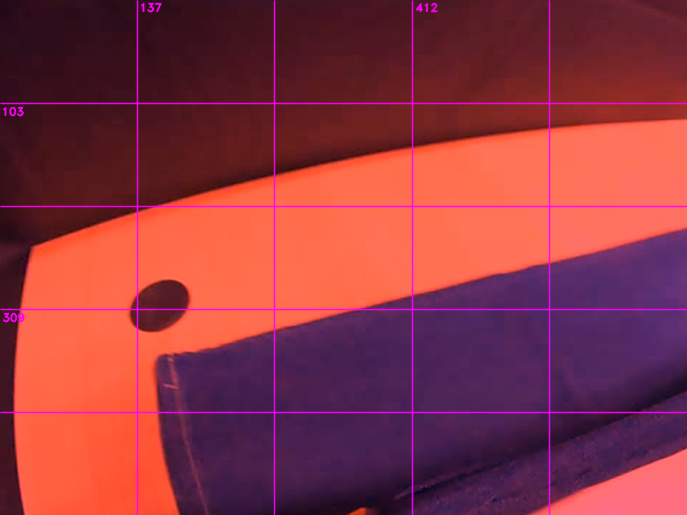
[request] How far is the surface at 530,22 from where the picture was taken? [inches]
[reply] Approximately 13.3 inches.
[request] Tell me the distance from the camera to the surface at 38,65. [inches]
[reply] Approximately 9.1 inches.
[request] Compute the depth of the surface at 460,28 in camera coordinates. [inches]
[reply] Approximately 13.0 inches.
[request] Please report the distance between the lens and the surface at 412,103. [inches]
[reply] Approximately 16.1 inches.
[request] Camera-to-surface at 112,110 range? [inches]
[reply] Approximately 11.8 inches.
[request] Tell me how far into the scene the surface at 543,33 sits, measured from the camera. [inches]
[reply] Approximately 14.0 inches.
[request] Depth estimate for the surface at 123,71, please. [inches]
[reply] Approximately 10.7 inches.
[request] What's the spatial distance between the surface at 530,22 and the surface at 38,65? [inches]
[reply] Approximately 15.1 inches.
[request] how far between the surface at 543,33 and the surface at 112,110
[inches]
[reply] Approximately 14.6 inches.
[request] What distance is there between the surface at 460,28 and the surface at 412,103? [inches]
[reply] Approximately 3.9 inches.
